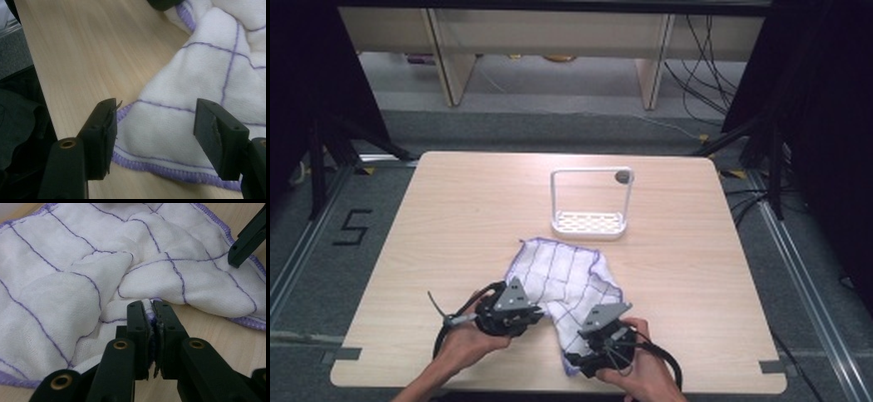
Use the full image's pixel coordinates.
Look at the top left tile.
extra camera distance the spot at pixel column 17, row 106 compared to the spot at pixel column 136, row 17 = 6.6cm
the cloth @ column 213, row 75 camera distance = 11.9cm
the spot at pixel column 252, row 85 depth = 12.1cm
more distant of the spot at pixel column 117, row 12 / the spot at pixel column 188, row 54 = the spot at pixel column 117, row 12
